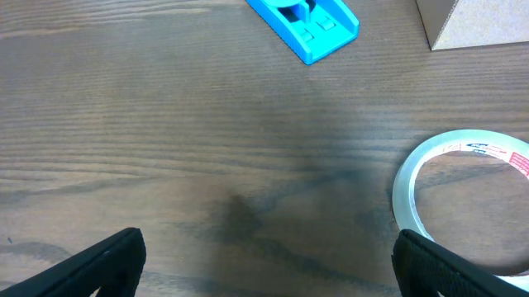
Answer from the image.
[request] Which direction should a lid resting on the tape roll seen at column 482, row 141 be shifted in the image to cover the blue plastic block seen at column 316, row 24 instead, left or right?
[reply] left
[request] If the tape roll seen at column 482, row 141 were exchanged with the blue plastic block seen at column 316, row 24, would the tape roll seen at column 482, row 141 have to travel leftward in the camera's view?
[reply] yes
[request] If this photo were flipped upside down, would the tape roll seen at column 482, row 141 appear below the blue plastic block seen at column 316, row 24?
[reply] no
